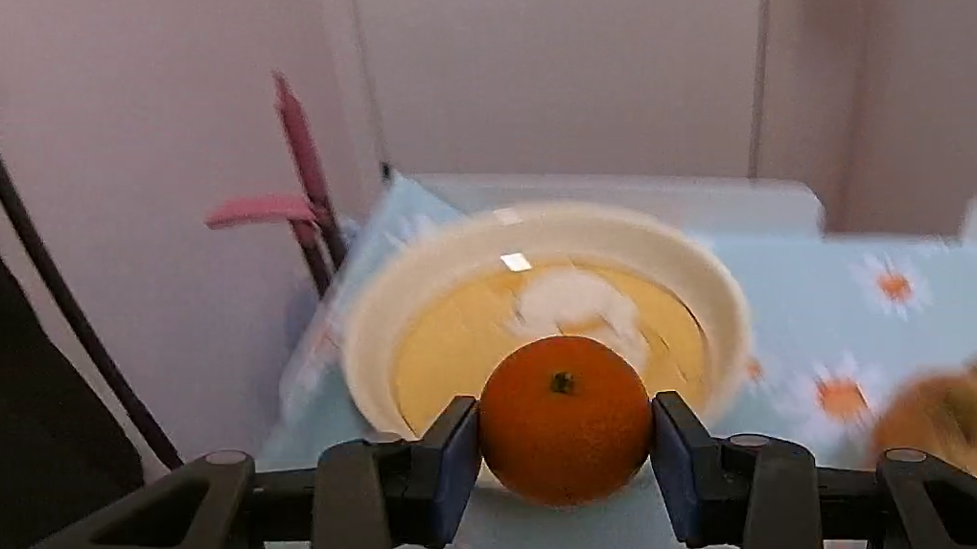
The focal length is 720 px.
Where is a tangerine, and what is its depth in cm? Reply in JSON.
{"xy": [564, 409], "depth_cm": 13.4}
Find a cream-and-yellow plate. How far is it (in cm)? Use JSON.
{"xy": [489, 284], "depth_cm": 41.4}
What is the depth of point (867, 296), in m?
0.400
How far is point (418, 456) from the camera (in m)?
0.113
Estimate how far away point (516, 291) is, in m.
0.410
